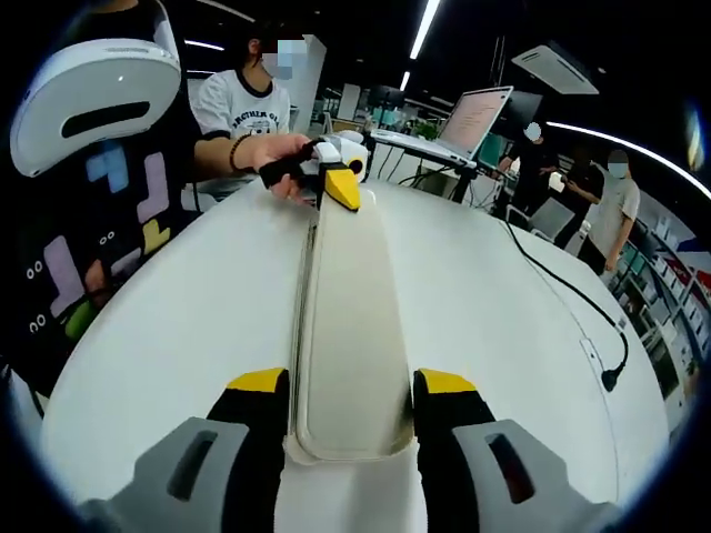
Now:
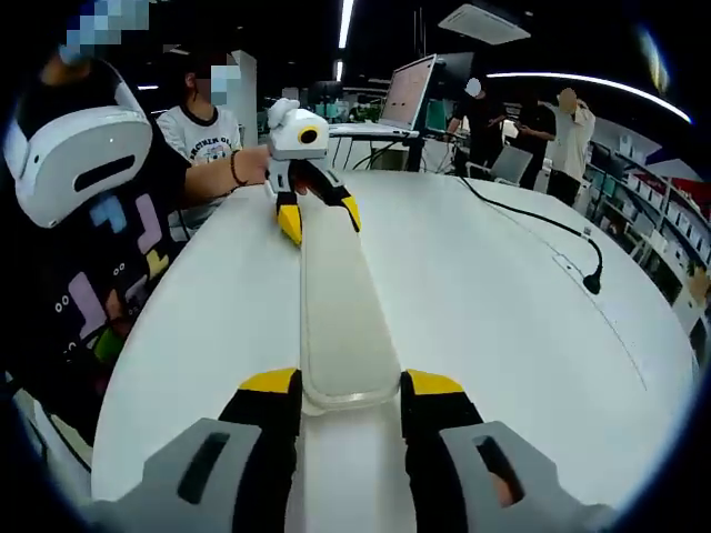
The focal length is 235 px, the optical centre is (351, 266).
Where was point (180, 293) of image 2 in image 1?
[169, 278]
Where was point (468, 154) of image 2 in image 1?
[511, 197]
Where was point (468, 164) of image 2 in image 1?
[509, 207]
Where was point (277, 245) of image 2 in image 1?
[293, 252]
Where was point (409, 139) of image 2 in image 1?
[464, 168]
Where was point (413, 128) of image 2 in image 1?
[472, 158]
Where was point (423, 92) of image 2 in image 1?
[492, 123]
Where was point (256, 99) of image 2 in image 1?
[317, 87]
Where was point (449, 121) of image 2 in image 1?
[501, 159]
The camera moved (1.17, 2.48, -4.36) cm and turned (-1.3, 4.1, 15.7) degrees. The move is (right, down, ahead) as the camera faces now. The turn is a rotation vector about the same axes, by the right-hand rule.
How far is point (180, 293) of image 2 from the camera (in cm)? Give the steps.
In image 1: (169, 278)
Lens distortion: too large to triangulate
Depth ≈ 20.0 cm
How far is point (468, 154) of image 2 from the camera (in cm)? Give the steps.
In image 1: (511, 197)
Lens distortion: too large to triangulate
Depth ≈ 203.2 cm
